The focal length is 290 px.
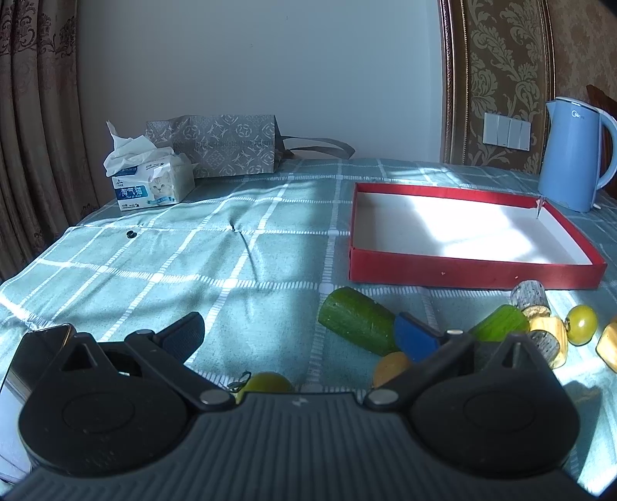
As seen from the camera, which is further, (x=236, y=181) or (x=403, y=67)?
(x=403, y=67)

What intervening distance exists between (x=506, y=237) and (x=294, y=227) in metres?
0.28

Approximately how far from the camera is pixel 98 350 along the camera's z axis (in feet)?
0.23

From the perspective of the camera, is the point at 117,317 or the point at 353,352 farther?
the point at 117,317

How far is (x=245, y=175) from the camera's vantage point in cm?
56.1

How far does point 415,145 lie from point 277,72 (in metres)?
0.44

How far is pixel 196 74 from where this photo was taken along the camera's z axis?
73.5 cm

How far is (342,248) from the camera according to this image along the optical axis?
12.21 inches

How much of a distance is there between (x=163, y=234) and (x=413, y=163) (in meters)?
0.55

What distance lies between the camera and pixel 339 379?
0.17 meters

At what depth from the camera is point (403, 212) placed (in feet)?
1.22

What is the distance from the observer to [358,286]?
25.5cm

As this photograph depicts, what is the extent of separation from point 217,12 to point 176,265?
806 mm

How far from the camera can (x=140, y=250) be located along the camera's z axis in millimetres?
331

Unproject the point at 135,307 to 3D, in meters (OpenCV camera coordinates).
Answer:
(-0.156, 0.060, 0.237)

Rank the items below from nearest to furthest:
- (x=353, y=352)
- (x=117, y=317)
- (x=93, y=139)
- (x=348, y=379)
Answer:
(x=348, y=379) → (x=353, y=352) → (x=117, y=317) → (x=93, y=139)

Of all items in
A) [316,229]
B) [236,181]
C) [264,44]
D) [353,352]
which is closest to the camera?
[353,352]

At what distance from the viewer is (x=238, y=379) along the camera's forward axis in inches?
6.79

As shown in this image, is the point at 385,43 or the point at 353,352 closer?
the point at 353,352

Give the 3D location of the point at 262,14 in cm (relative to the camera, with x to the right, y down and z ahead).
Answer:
(-11.0, -66.5, 62.8)

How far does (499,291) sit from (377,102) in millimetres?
641

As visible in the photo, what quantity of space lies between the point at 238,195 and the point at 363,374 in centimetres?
37.2

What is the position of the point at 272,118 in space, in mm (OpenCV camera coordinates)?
(-53, -239, 507)
